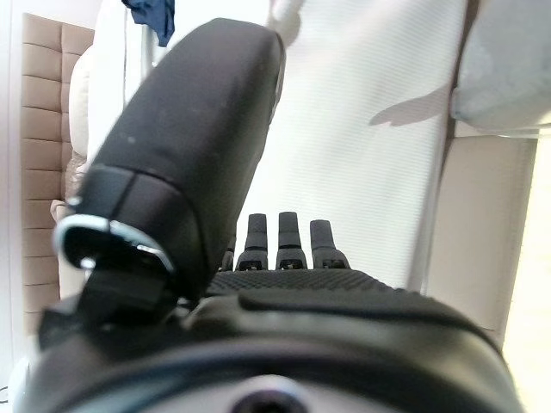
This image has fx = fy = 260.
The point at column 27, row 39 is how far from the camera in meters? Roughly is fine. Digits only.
1.8
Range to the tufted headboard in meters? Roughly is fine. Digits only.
2.0
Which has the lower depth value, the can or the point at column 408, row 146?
No can in this image.
